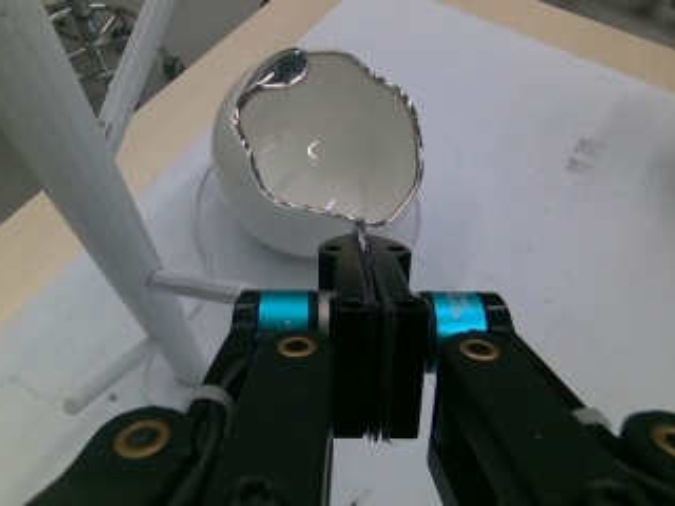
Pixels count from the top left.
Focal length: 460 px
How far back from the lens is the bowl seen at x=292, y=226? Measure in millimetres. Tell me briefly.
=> That's 255 mm.
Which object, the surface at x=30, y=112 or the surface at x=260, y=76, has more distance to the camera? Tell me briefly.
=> The surface at x=260, y=76, I'd say.
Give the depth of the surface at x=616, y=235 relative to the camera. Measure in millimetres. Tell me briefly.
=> The depth is 374 mm.
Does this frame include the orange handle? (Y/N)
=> N
